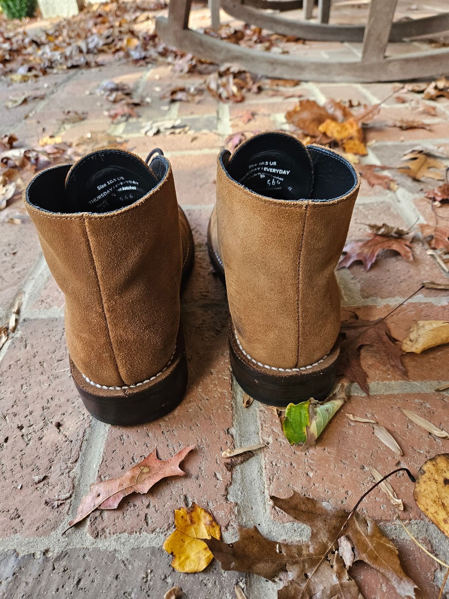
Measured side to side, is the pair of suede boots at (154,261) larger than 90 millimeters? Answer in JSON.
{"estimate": true}
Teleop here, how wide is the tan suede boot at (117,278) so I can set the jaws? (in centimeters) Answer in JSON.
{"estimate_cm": 9.1}
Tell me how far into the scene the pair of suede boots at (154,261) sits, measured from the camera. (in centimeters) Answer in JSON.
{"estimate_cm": 36.6}
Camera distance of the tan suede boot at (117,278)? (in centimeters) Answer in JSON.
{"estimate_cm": 34.8}
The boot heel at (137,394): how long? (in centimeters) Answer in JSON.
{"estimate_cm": 7.6}
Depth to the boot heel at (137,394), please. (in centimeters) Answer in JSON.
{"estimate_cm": 39.3}
